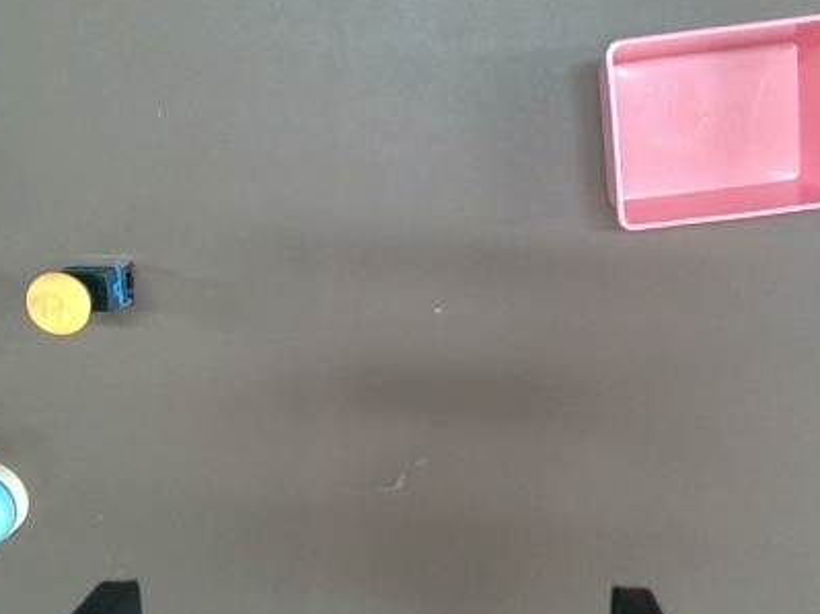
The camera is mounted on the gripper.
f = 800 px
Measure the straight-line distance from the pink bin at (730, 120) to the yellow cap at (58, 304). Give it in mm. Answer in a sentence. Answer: The distance of the pink bin at (730, 120) from the yellow cap at (58, 304) is about 443 millimetres.
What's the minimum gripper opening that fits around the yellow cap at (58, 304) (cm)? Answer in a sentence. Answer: The physical width of the yellow cap at (58, 304) comes out to 4.0 centimetres.
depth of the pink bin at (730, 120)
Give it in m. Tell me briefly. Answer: The pink bin at (730, 120) sits 0.520 metres from the camera.
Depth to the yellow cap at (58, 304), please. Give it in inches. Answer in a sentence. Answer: The camera sees the yellow cap at (58, 304) at a depth of 19.1 inches.
